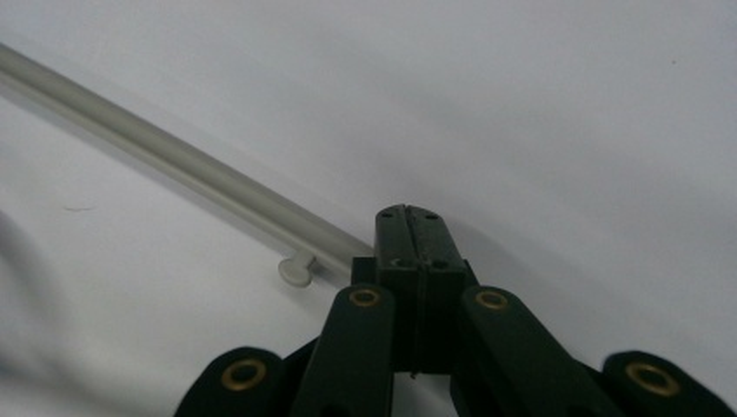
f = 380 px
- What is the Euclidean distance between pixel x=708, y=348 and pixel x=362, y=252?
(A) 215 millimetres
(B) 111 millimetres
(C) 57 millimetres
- (B) 111 millimetres
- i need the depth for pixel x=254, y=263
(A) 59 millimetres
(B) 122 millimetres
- (B) 122 millimetres
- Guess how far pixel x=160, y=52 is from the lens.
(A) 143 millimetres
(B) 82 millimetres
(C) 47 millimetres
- (A) 143 millimetres
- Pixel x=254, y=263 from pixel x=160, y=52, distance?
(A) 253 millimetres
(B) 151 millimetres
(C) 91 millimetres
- (C) 91 millimetres
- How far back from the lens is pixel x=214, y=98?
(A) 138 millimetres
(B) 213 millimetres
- (A) 138 millimetres
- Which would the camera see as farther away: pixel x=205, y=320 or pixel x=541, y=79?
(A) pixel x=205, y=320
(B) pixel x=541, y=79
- (B) pixel x=541, y=79
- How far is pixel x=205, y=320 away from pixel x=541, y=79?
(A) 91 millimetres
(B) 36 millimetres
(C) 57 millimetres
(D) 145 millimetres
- (D) 145 millimetres
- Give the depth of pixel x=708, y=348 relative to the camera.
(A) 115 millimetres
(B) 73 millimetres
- (A) 115 millimetres
